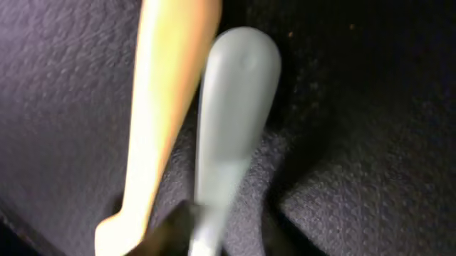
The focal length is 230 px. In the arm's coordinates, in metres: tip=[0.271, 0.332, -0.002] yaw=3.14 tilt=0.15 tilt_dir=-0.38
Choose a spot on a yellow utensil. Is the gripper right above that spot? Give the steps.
Yellow utensil: pixel (167, 93)
Going straight down, the gripper lands at: (225, 212)
Error right in the picture: about -0.018 m
Error up in the picture: about 0.050 m
Picture right, in the arm's axes = (cos(yaw), sin(yaw)) = (cos(3.14), sin(3.14)) = (-1.000, 0.002)
Picture up, in the arm's axes = (-sin(yaw), cos(yaw)) = (-0.002, -1.000)
Move = error right * picture right + error up * picture up = -0.018 * (-1.000, 0.002) + 0.050 * (-0.002, -1.000) = (0.018, -0.050) m
Target = tip + move = (0.271, 0.332) + (0.018, -0.050) = (0.289, 0.282) m
Length of the move = sqrt(0.018^2 + (-0.050)^2) = 0.053 m
Lined up (within 0.02 m)? 0.053 >= 0.02, so no
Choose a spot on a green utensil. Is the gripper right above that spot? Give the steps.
Green utensil: pixel (231, 107)
Going straight down, the gripper lands at: (225, 212)
Error right in the picture: about 0.003 m
Error up in the picture: about 0.046 m
Picture right, in the arm's axes = (cos(yaw), sin(yaw)) = (cos(3.14), sin(3.14)) = (-1.000, 0.002)
Picture up, in the arm's axes = (-sin(yaw), cos(yaw)) = (-0.002, -1.000)
Move = error right * picture right + error up * picture up = 0.003 * (-1.000, 0.002) + 0.046 * (-0.002, -1.000) = (-0.003, -0.046) m
Target = tip + move = (0.271, 0.332) + (-0.003, -0.046) = (0.268, 0.286) m
Length of the move = sqrt((-0.003)^2 + (-0.046)^2) = 0.046 m
Lined up (within 0.02 m)? 0.046 >= 0.02, so no
